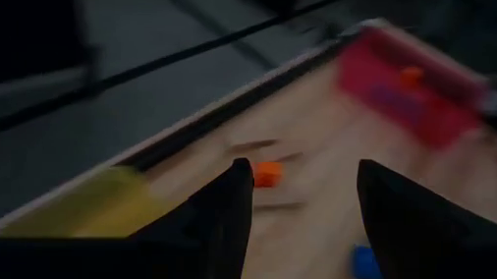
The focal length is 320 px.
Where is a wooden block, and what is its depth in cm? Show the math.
Position in the image: (283, 151)
Edge pixels: (259, 157), (298, 147)
Apparent span = √((298 - 259)² + (157 - 147)²) = 40 px
Actual span ≈ 5.9 cm
Distance from the camera = focal length × actual span / apparent span = 320 × 5.9 / 40 = 47.2 cm
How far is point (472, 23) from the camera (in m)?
2.425
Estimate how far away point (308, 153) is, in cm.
47.6
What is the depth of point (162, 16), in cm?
218.1
